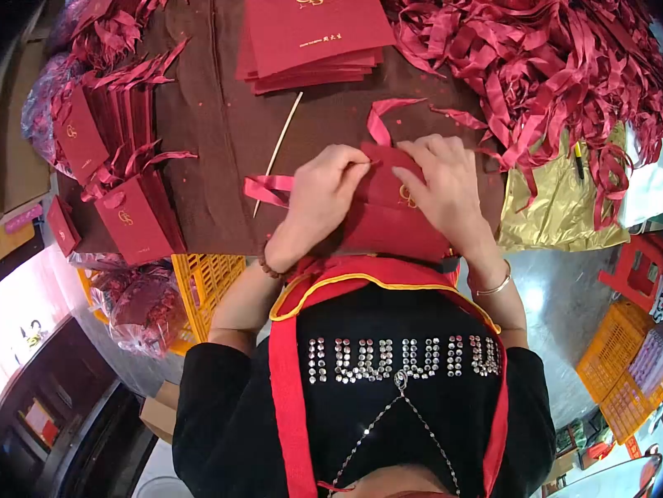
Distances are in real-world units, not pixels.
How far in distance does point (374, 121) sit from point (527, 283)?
1161mm

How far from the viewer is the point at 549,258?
0.876 m

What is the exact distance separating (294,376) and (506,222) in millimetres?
366

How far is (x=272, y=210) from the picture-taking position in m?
0.341

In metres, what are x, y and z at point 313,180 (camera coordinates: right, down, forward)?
(-0.018, -0.067, 0.244)

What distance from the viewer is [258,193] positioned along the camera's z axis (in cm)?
30.1

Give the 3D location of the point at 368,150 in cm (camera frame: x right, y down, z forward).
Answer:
(4.3, -11.8, 28.8)

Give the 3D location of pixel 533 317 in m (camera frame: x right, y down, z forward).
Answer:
(1.127, 0.382, 1.061)

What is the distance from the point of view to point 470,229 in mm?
227

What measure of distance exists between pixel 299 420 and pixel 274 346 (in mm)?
59

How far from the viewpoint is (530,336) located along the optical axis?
1107 mm

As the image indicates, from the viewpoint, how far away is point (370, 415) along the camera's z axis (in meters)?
0.153

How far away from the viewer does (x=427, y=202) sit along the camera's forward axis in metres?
0.247

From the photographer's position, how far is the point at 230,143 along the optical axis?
0.310 metres

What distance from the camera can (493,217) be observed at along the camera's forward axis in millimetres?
313
